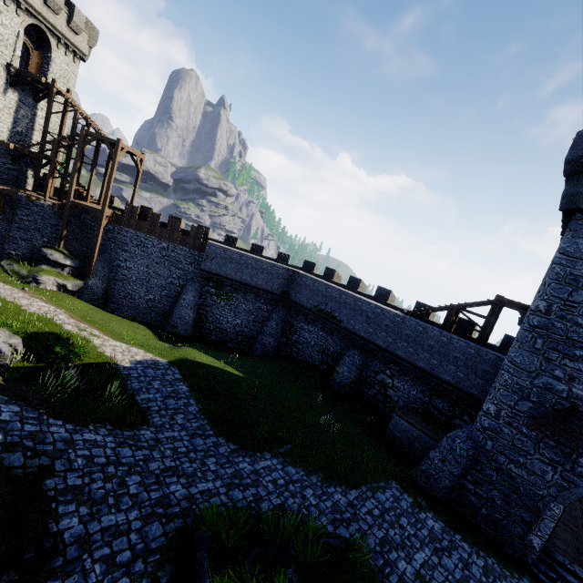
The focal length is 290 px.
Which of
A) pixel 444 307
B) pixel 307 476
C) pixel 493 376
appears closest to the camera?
pixel 307 476

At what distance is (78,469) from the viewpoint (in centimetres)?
822

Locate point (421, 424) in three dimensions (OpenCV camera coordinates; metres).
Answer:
(7.51, 7.67, 16.88)

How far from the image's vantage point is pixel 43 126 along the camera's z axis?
83.8 feet

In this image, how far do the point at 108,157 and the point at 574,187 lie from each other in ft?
111

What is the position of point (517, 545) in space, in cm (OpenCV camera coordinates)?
(908, 1017, 1169)

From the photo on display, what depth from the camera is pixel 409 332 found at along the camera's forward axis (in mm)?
18781

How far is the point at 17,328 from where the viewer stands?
15164 millimetres

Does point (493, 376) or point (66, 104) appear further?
point (66, 104)

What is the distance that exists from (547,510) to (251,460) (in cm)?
1169

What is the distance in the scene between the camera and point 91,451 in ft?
29.2

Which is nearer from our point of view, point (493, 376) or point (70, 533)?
point (70, 533)

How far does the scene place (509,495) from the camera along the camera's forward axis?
12156mm

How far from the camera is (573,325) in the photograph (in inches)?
453

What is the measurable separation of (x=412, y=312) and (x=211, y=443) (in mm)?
14701

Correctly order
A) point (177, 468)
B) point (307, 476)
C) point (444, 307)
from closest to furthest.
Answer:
1. point (177, 468)
2. point (307, 476)
3. point (444, 307)

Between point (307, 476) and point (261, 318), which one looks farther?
point (261, 318)

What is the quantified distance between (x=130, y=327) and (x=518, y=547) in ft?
86.5

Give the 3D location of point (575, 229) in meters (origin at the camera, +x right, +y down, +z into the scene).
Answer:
(11.50, -2.53, 11.81)

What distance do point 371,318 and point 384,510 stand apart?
11.5 m

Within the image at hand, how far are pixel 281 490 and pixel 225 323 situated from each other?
1828 centimetres

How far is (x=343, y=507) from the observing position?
36.3 feet

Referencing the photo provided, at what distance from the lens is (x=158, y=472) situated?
31.0 feet
